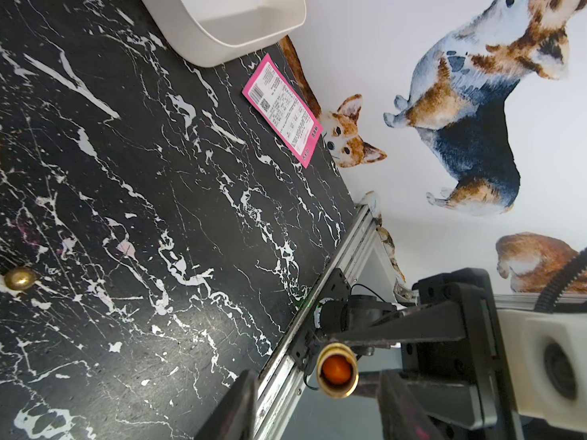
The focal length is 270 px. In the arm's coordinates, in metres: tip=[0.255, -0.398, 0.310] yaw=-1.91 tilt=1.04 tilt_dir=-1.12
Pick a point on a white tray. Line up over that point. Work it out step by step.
White tray: at (213, 45)
Going straight down, the gripper lands at: (107, 321)
Error right in the image ≈ 0.049 m
Error up in the image ≈ 0.303 m
Image right, in the arm's axes = (cos(yaw), sin(yaw)) = (cos(-1.91), sin(-1.91)) = (-0.333, -0.943)
Image up, in the arm's axes = (-sin(yaw), cos(yaw)) = (0.943, -0.333)
Move = error right · image right + error up · image up = 0.049 · (-0.333, -0.943) + 0.303 · (0.943, -0.333) = (0.269, -0.147) m
Goal = tip + move = (0.255, -0.398) + (0.269, -0.147) = (0.524, -0.545) m
Length of the move = √(0.269² + (-0.147)²) = 0.307 m
Lined up before the move (within 0.02 m)? 0.307 ≥ 0.02, so no
